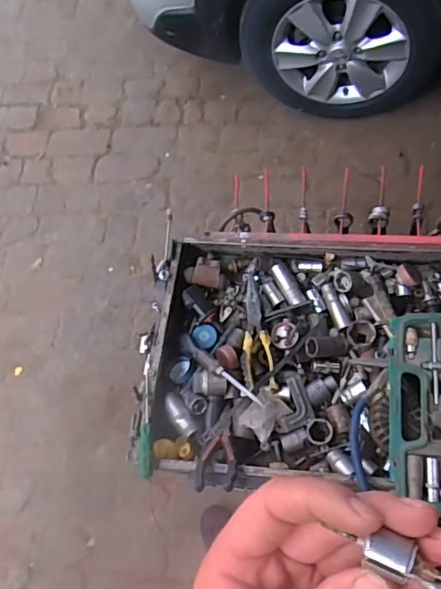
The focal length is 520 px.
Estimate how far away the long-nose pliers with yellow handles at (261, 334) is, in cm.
78.4
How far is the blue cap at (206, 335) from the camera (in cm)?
80.0
